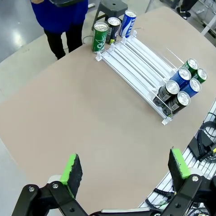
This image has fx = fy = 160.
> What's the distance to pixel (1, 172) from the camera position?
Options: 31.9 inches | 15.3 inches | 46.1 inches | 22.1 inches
46.1 inches
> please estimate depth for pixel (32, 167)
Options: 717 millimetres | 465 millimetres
465 millimetres
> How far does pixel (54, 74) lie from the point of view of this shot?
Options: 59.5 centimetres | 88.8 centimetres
59.5 centimetres
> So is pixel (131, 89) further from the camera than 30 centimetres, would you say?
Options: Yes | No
Yes
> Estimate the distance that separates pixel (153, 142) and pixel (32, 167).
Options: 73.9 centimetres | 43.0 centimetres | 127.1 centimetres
43.0 centimetres
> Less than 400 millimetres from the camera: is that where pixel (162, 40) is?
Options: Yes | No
No
